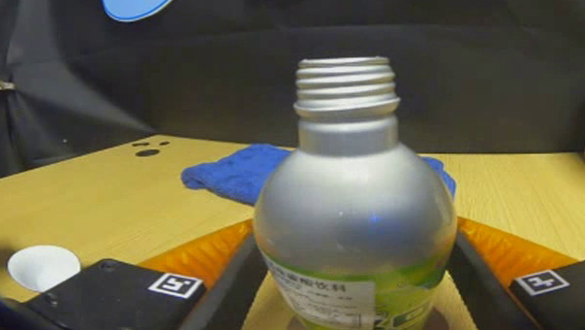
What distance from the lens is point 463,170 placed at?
0.331 meters

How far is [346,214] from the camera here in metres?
0.079

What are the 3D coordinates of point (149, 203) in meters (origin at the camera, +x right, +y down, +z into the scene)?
(-0.188, 0.062, 0.339)

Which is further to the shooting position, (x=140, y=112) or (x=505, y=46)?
(x=140, y=112)

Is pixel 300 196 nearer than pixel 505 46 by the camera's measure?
Yes

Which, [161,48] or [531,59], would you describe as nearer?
[531,59]

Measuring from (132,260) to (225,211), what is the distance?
0.132 meters

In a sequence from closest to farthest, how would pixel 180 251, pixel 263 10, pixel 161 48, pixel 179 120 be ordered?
pixel 180 251
pixel 263 10
pixel 161 48
pixel 179 120

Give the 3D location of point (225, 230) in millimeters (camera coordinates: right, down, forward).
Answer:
(-34, 37, 139)

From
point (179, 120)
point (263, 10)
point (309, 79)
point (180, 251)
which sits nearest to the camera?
point (309, 79)

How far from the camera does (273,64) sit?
0.404 metres

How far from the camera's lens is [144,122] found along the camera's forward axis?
0.621 m

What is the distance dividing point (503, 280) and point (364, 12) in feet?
1.167

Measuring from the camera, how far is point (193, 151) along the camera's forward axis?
514mm

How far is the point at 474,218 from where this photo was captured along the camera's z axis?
0.232 meters

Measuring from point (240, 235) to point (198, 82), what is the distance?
421 millimetres

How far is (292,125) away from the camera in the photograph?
0.464 metres

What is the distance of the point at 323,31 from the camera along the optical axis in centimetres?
34.6

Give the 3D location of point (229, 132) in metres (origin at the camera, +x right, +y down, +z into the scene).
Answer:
(-0.119, -0.064, 0.530)

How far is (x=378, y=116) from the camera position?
81 mm

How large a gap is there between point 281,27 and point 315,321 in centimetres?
38.6

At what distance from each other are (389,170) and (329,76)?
0.036 m

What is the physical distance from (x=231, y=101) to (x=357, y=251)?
0.443 metres
